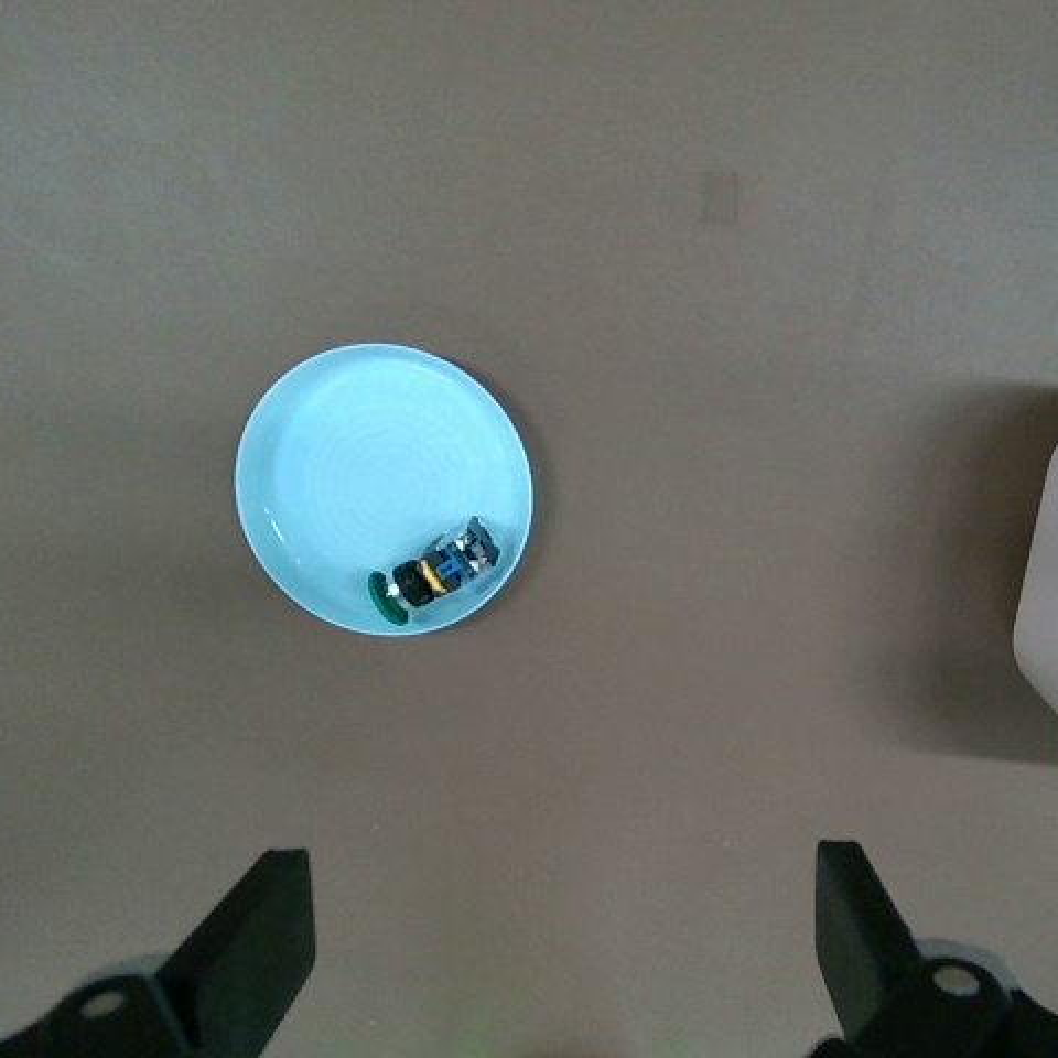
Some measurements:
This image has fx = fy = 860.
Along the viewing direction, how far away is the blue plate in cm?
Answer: Roughly 53.8 centimeters from the viewpoint.
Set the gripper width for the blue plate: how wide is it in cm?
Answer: It measures about 18.4 centimeters.
